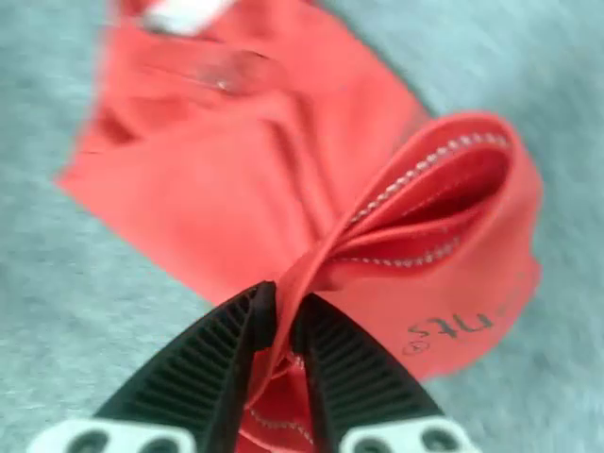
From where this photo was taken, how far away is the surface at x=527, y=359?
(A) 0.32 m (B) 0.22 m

(B)

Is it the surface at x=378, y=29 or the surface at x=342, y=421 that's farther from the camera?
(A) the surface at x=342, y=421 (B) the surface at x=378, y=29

(B)

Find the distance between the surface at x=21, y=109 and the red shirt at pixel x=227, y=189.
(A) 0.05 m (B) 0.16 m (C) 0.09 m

(C)

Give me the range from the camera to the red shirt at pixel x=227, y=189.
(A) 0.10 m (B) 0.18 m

(B)

